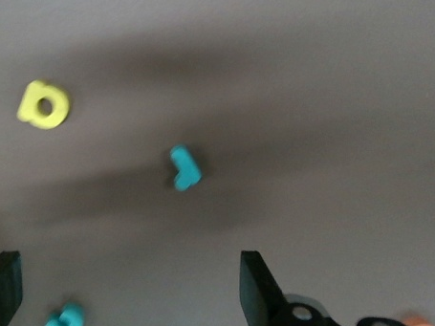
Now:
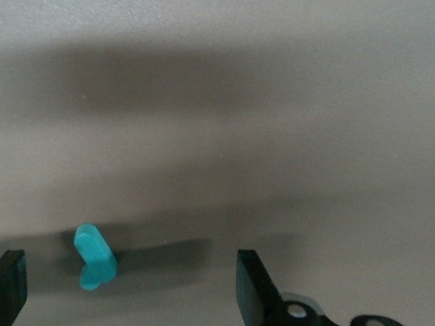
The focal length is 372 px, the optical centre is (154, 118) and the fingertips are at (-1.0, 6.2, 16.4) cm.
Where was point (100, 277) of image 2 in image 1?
[190, 180]
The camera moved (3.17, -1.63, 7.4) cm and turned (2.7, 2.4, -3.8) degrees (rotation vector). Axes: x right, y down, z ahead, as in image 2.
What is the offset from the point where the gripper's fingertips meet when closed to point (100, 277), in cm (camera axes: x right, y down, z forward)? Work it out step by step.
Match in image 1: (190, 180)
Lens distortion: small
Corrected for the turn = (190, 180) rotated by (-2.7, -2.4, 3.8) degrees = (170, 200)
Shift in y = 200 - 277 = -77 px
Pixels from centre = 200 - 118 = 82 px
Depth = (focal length * move down - pixels from centre * move ahead) / shift = (372 * (-1.63) - 82 * 7.4) / (-77) = (-606.36 - 606.8) / (-77) = -1213.16 / (-77) = 15.8 cm
Right of the camera = (x - centre x) * depth / focal length = (100 - 154) * 15.8 / 372 = -2.3 cm
Down from the camera = (y - centre y) * depth / focal length = (277 - 118) * 15.8 / 372 = 6.8 cm
From the fingertips = (right, down, depth) - fingertips = (-2.3, 6.8, 15.8) - (-1.0, 6.2, 16.4) = (-1.3, 0.6, -0.6) cm
Is that point where the fingertips would close? yes
